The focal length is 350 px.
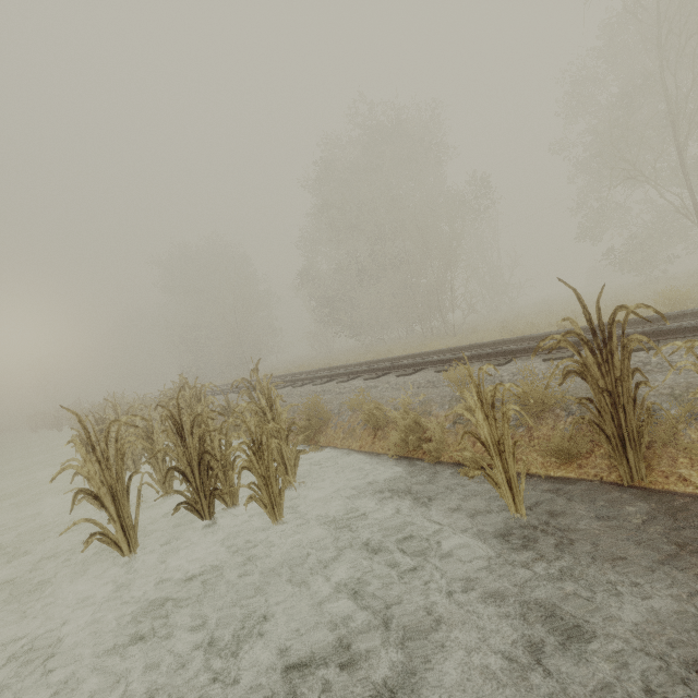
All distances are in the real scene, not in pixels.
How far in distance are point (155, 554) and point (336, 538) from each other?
2.40 meters

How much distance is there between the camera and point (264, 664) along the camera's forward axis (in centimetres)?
236

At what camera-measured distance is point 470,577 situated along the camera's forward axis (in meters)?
2.62

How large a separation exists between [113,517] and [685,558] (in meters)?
5.23

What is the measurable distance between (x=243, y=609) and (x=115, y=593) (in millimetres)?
1782

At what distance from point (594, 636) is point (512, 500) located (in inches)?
44.9

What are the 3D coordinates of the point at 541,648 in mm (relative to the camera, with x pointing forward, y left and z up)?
(1989, -1097, -1706)

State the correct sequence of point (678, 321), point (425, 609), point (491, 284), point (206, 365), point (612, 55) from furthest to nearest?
point (206, 365), point (491, 284), point (612, 55), point (678, 321), point (425, 609)

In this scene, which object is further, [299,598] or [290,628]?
[299,598]

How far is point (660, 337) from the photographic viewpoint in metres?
4.86

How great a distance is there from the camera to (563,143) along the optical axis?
74.3 ft

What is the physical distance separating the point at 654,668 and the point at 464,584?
108cm

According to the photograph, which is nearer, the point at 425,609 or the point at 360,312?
the point at 425,609

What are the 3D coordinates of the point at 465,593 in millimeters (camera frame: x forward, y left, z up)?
(2496, -831, -1751)

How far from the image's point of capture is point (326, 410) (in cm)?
680

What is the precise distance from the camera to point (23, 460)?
53.7 feet

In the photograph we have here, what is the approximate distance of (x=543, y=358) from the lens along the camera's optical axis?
5547 mm

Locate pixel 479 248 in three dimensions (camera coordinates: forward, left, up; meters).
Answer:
(28.77, -10.74, 8.32)

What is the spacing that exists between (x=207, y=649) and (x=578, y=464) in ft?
11.9

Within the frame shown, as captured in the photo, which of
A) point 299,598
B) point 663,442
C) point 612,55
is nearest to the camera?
point 299,598

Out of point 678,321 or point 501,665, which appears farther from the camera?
point 678,321

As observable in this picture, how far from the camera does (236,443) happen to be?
8867 mm
